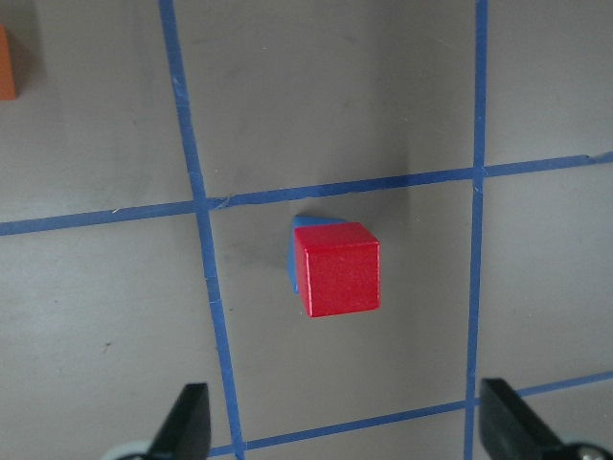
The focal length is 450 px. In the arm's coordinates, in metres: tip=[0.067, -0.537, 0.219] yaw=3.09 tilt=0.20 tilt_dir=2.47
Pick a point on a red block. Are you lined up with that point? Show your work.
Red block: pixel (337, 254)
Where the gripper would land: (280, 241)
Gap right in the picture ≈ 0.027 m
Gap up in the picture ≈ 0.014 m, after correcting for the viewing angle (in raw pixels, the point is below the landing spot)
Picture right, in the arm's axes = (cos(yaw), sin(yaw)) = (cos(3.09), sin(3.09)) = (-0.999, 0.052)
Picture up, in the arm's axes = (-sin(yaw), cos(yaw)) = (-0.052, -0.999)
Move = gap right × picture right + gap up × picture up = 0.027 × (-0.999, 0.052) + 0.014 × (-0.052, -0.999) = (-0.028, -0.013) m
Target = tip + move = (0.067, -0.537) + (-0.028, -0.013) = (0.039, -0.550) m
Length of the move = √((-0.028)² + (-0.013)²) = 0.031 m
Lined up (within 0.02 m)? 0.031 ≥ 0.02, so no
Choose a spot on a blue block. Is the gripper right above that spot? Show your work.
Blue block: pixel (301, 220)
Where the gripper would land: (280, 241)
Gap right in the picture ≈ 0.017 m
Gap up in the picture ≈ 0.019 m
Picture right, in the arm's axes = (cos(yaw), sin(yaw)) = (cos(3.09), sin(3.09)) = (-0.999, 0.052)
Picture up, in the arm's axes = (-sin(yaw), cos(yaw)) = (-0.052, -0.999)
Move = gap right × picture right + gap up × picture up = 0.017 × (-0.999, 0.052) + 0.019 × (-0.052, -0.999) = (-0.018, -0.018) m
Target = tip + move = (0.067, -0.537) + (-0.018, -0.018) = (0.049, -0.555) m
Length of the move = √((-0.018)² + (-0.018)²) = 0.025 m
Lined up (within 0.02 m)? 0.025 ≥ 0.02, so no
